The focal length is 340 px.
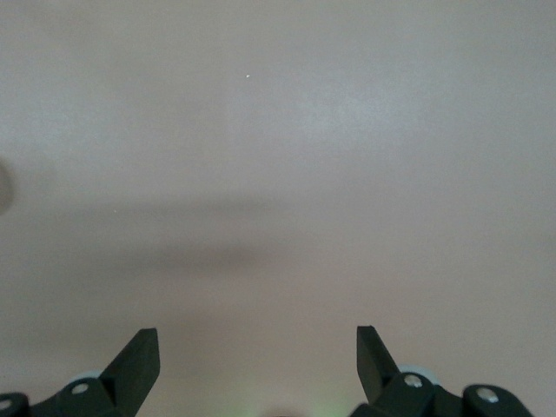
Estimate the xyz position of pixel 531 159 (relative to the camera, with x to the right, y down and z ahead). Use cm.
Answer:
(44.4, -8.9, 58.8)

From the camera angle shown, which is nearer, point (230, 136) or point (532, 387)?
point (230, 136)

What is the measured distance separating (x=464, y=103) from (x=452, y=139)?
6.2 centimetres

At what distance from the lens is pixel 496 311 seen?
640 mm

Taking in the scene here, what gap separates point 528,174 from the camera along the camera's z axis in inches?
23.35

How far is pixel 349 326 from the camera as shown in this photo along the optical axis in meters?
0.65

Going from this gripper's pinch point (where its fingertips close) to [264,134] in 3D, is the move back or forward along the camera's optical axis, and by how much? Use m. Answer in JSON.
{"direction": "forward", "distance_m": 0.427}

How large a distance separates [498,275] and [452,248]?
0.346ft

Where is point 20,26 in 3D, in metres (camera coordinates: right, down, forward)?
(-0.442, -0.312, 0.568)

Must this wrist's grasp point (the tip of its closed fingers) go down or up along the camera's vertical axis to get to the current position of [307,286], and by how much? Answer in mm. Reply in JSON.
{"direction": "down", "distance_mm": 86}

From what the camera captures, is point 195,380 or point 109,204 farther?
point 195,380

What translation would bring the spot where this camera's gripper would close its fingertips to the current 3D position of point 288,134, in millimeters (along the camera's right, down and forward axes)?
(26, -192, 426)

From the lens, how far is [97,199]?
2.033ft

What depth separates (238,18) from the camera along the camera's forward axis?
559 mm

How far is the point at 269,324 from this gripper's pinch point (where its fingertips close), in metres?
0.52

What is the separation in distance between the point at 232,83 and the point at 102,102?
0.762ft

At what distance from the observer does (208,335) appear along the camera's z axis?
663mm

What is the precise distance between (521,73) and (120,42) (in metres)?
0.69

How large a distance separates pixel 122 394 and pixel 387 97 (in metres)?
0.58

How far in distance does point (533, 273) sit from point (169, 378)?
2.426ft

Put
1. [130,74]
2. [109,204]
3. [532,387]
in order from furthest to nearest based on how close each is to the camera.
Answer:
[532,387] > [109,204] > [130,74]

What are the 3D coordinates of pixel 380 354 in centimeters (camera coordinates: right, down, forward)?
(3.6, 5.2, 12.1)

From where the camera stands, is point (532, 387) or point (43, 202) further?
point (532, 387)

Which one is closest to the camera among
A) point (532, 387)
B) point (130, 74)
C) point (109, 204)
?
point (130, 74)

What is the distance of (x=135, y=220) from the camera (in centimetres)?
62.5

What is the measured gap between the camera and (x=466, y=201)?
0.60 meters

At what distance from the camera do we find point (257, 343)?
664mm
